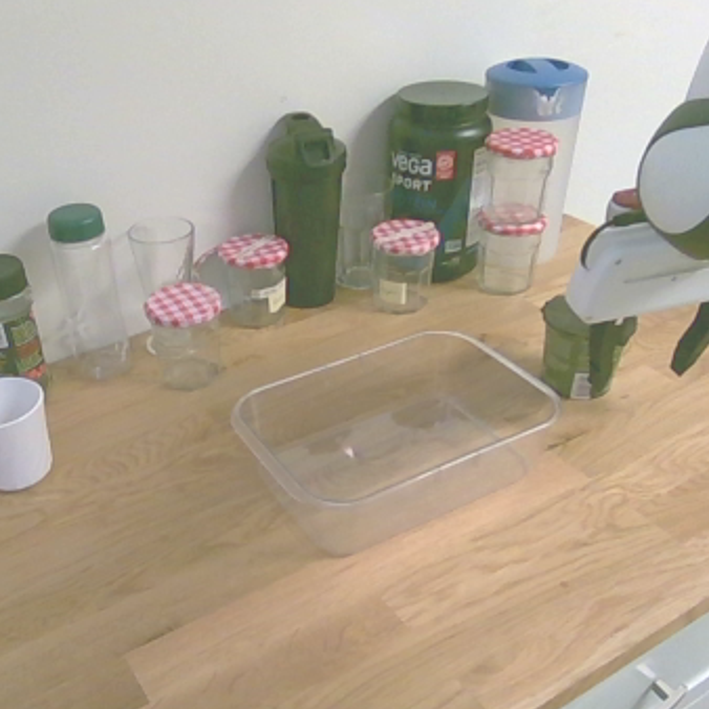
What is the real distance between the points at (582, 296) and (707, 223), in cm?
18.5
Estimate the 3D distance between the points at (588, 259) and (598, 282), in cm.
2.1
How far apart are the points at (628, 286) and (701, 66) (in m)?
0.17
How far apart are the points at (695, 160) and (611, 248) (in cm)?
16.1
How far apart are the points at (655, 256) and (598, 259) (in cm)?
4.6
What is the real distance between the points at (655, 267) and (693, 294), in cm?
5.7
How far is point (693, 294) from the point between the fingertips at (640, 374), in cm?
10.8
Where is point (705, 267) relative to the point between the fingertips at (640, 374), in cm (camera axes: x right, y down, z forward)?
0.2, -8.3, -10.7
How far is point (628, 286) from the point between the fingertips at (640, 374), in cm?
14.5
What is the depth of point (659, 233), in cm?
53.5
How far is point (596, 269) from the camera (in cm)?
66.2
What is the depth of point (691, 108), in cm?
50.5
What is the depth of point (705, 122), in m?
0.49
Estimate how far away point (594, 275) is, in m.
0.67
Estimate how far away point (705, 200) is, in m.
0.49
